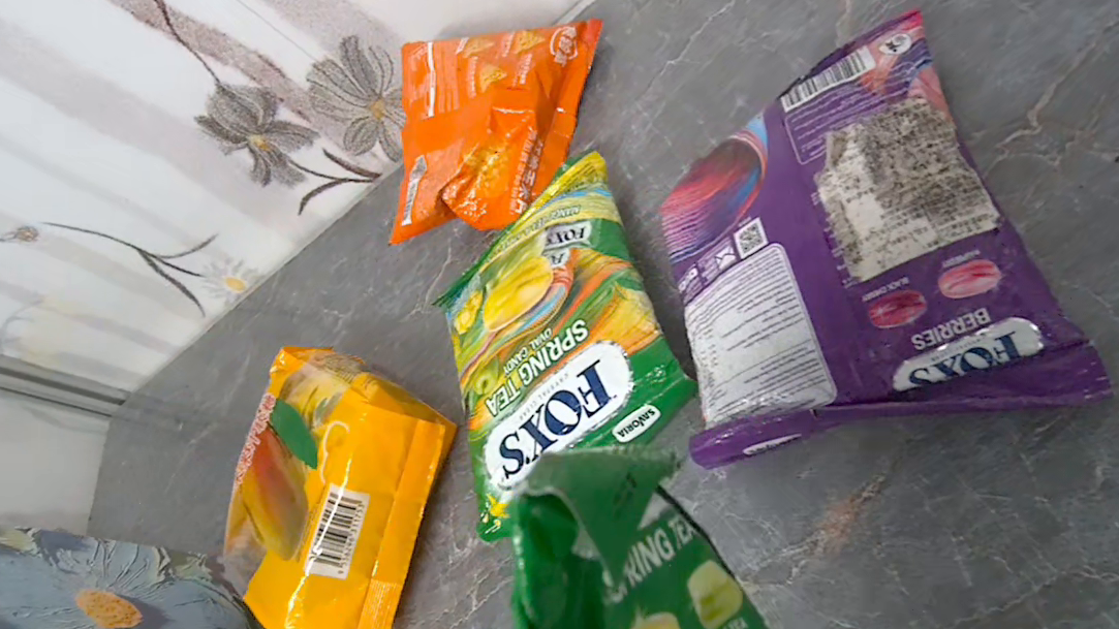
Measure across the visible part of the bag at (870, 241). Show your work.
True size ~ 14.4 cm
Opposite edges: (838, 48), (900, 414)
Size in the image = sqrt((900 - 838)**2 + (414 - 48)**2) = 371 px
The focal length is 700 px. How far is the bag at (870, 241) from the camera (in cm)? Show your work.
Depth = focal length * true size / size in the image = 700 * 14.4 / 371 = 27.2 cm
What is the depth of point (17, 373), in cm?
82.6
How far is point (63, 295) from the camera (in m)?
0.738
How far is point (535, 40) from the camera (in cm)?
42.5
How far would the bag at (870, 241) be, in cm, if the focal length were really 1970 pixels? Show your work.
Depth = focal length * true size / size in the image = 1970 * 14.4 / 371 = 76.5 cm
